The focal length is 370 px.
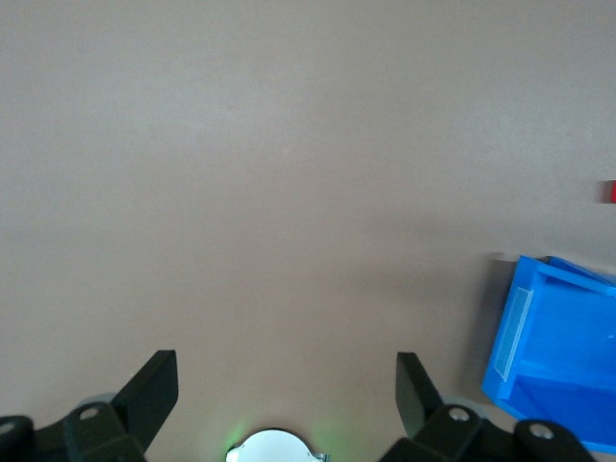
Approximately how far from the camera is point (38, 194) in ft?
2.116

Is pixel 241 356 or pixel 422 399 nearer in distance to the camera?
pixel 422 399

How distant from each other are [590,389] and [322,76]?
692mm

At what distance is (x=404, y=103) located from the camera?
1.918ft

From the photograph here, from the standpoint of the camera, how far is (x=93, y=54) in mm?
595

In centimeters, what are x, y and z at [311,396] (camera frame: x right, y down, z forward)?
(0.1, 29.7, 68.7)

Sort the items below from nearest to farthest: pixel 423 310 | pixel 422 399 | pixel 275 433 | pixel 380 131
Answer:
pixel 422 399, pixel 380 131, pixel 423 310, pixel 275 433

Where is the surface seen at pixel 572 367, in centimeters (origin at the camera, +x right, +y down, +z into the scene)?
(44.7, 22.6, 63.2)

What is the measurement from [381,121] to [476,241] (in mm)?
251

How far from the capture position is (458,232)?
24.21 inches

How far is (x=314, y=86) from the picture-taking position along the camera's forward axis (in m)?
0.590

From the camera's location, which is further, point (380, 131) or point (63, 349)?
point (63, 349)

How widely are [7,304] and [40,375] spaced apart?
15.1cm

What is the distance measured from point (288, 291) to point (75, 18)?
55.7cm

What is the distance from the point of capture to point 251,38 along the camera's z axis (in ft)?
1.893

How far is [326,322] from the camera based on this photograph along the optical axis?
658mm

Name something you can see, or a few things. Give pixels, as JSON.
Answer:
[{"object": "red cube", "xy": [613, 193]}]

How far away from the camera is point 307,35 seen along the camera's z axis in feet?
1.877
